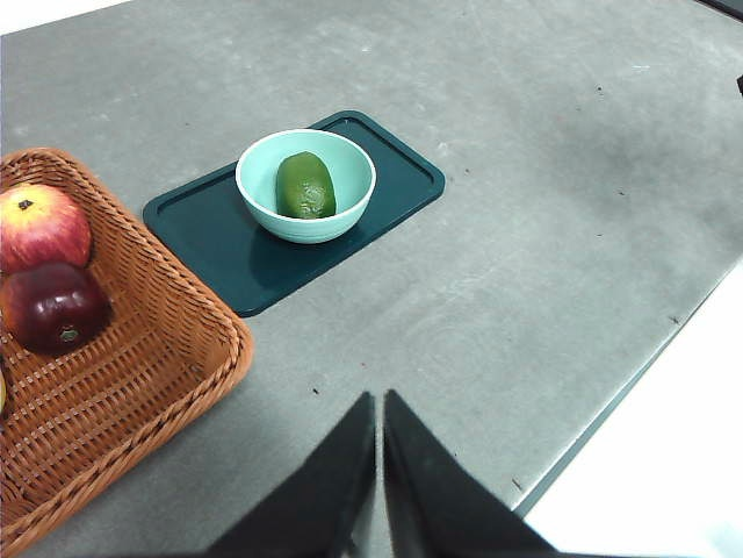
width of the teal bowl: 11.7 centimeters
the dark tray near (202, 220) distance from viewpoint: 49.0 centimeters
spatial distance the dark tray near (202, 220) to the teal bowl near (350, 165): 14.6 centimeters
